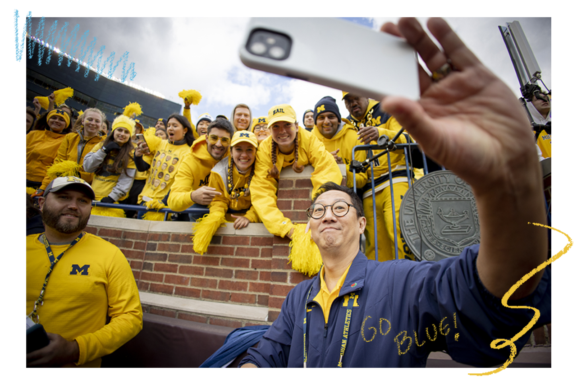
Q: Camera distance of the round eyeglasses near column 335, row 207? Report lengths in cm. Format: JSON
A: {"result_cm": 108.8}
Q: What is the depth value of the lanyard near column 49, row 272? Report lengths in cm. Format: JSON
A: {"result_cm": 116.9}
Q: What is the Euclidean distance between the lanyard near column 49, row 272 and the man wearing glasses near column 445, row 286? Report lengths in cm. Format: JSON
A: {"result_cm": 125.9}
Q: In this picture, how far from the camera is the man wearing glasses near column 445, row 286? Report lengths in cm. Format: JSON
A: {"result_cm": 65.5}
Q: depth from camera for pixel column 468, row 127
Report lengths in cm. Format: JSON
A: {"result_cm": 49.7}
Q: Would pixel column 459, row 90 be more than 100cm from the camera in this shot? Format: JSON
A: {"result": false}
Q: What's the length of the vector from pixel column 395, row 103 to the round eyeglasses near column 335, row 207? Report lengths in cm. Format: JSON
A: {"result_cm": 65.6}
